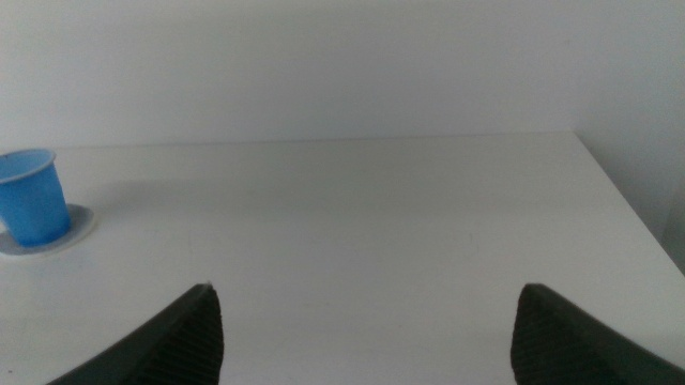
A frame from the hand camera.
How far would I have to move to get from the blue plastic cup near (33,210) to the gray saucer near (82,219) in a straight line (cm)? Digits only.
6.3
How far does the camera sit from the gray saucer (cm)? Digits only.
50.7
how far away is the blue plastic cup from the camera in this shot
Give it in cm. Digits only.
44.7
